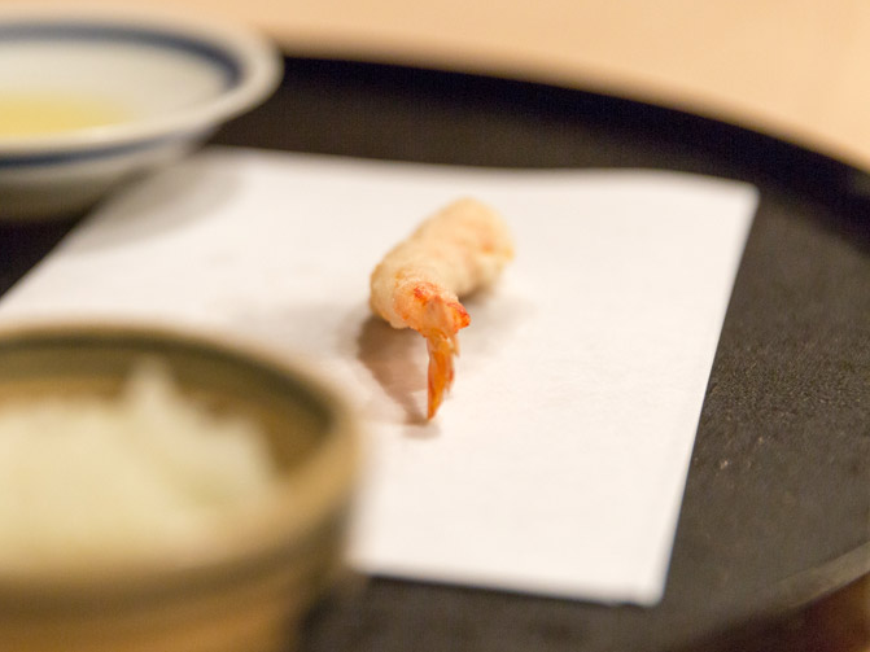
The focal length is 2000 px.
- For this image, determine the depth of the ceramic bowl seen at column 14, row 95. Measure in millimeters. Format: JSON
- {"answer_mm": 607}
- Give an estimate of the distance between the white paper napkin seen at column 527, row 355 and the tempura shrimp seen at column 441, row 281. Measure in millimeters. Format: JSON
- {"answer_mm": 27}
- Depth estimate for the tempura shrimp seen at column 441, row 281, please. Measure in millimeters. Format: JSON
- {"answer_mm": 465}
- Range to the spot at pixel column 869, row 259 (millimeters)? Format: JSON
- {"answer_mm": 521}
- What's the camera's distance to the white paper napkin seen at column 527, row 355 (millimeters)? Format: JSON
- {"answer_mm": 467}
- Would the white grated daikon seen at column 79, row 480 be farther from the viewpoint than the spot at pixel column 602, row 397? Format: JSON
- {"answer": false}
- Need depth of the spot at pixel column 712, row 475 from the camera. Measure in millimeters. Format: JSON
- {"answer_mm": 421}
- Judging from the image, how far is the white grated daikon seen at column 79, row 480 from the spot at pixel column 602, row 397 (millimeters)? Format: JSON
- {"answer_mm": 149}
